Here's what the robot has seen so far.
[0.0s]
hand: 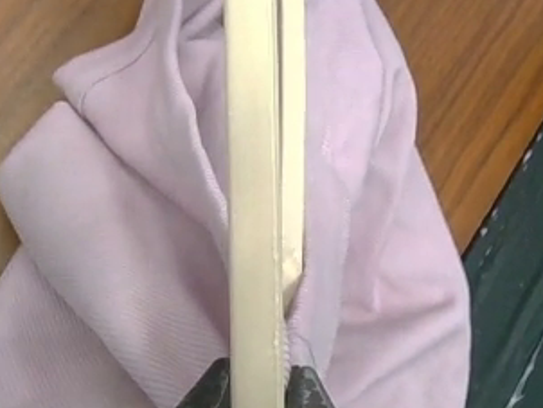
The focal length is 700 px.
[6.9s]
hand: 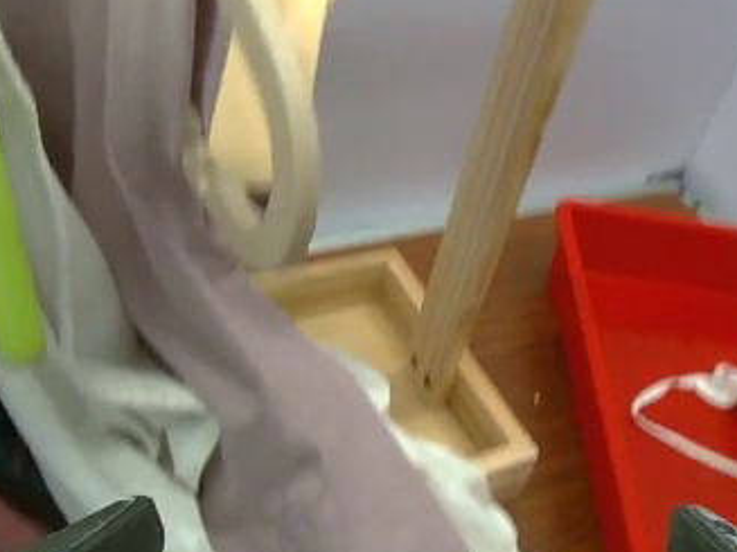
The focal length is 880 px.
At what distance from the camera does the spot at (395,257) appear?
755 millimetres
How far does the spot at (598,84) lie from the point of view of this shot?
907 millimetres
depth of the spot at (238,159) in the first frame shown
94 millimetres
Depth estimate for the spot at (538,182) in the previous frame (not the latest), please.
391 millimetres
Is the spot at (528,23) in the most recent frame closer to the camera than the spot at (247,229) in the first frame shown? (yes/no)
no
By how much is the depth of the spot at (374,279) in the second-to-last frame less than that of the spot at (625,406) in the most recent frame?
411 millimetres
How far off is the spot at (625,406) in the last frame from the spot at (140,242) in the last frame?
533 millimetres
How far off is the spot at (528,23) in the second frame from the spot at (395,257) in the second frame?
289 millimetres
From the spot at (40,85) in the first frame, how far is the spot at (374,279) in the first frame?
170 millimetres
